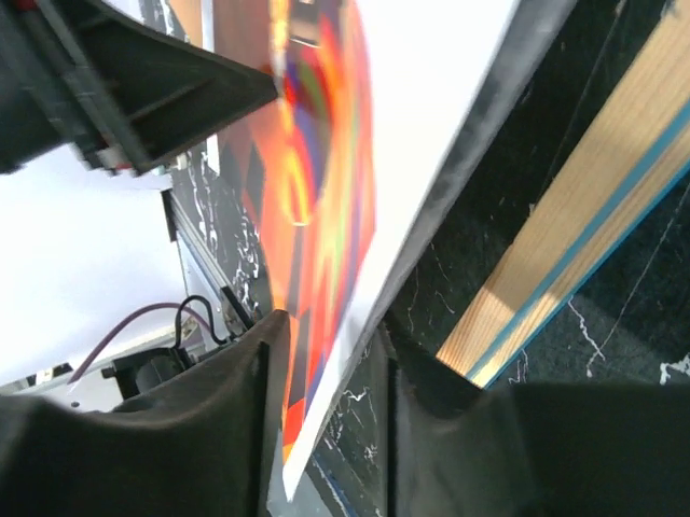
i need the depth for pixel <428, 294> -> 21.9 cm
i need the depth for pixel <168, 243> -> 74.2 cm
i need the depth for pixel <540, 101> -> 14.1 cm
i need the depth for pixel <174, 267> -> 77.7 cm
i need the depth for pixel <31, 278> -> 64.7 cm
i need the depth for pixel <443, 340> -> 22.0 cm
